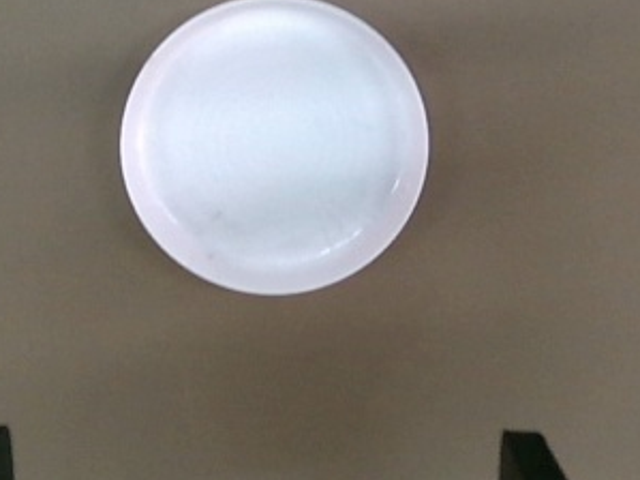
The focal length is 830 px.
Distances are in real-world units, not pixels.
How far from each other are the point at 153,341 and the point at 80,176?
0.396 ft

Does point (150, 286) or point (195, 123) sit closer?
point (195, 123)

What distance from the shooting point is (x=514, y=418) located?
598mm

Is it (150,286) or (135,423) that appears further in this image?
(135,423)

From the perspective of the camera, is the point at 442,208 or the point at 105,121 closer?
the point at 105,121

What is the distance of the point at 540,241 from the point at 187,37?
0.866 feet

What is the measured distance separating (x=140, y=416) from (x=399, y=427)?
17.8 centimetres

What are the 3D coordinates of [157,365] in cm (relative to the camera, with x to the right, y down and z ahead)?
(-10.8, 8.2, 56.3)

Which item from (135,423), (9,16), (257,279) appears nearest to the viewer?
(9,16)

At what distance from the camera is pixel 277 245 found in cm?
53.8

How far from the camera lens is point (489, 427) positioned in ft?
1.965

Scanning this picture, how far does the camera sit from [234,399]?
0.576 m

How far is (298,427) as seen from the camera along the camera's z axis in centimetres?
58.8

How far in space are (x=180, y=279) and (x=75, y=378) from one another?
0.327 ft

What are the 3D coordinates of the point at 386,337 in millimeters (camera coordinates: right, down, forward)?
(44, 64, 568)

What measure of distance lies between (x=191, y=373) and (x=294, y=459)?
0.097 meters

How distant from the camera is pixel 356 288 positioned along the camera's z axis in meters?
0.554

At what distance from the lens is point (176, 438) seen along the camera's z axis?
1.916 ft

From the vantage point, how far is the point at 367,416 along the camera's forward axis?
0.589 metres

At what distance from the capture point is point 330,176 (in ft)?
1.720

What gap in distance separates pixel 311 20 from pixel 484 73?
114mm

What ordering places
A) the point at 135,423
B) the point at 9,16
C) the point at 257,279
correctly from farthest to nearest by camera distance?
the point at 135,423
the point at 257,279
the point at 9,16

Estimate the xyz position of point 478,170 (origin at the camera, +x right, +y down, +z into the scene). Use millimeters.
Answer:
(101, -45, 531)
